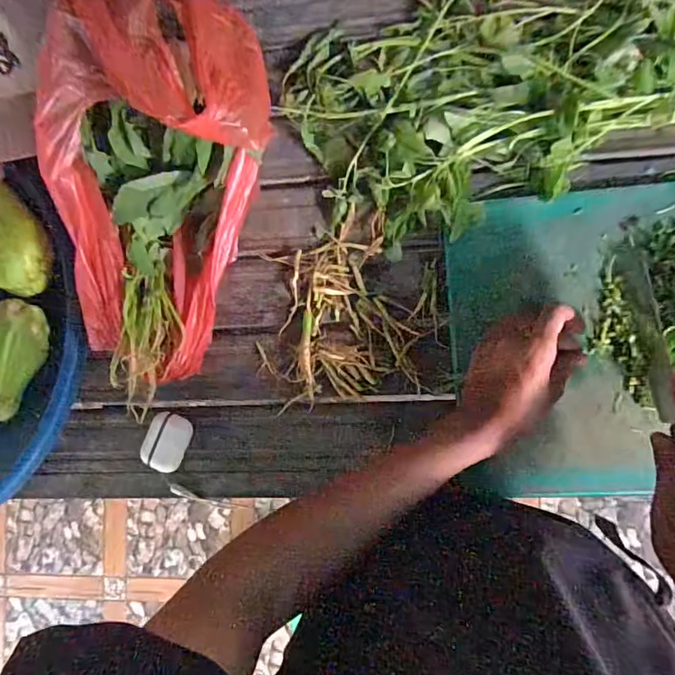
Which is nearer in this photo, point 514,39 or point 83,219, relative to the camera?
point 83,219

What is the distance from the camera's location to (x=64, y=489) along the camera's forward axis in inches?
21.23

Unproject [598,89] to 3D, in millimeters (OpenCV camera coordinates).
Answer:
(255, -241, 517)

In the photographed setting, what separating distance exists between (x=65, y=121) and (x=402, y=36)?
0.356 meters

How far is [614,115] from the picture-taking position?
51.6cm

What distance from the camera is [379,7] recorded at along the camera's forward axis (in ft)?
1.932

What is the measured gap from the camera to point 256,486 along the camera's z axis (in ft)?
1.689

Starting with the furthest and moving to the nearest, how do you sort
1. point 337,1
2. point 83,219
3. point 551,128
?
1. point 337,1
2. point 551,128
3. point 83,219

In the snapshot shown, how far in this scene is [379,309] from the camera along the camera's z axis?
51.9cm

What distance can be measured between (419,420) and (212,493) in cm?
23.6

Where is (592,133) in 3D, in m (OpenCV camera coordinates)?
(0.253, -0.200, 0.520)

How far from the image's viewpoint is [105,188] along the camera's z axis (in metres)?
0.484

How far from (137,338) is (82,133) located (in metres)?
0.195

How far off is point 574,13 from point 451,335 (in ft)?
1.144

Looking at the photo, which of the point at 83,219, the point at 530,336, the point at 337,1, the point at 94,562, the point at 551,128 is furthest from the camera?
the point at 94,562

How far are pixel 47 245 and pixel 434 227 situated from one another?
413 millimetres

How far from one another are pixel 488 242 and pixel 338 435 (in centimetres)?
24.8

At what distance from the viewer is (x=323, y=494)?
0.500 meters

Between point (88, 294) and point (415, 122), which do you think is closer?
point (88, 294)

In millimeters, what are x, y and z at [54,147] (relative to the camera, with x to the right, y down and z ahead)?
(-251, -166, 435)

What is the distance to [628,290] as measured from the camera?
48.5 cm

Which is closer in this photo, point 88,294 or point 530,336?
point 530,336

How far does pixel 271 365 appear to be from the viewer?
1.716 ft
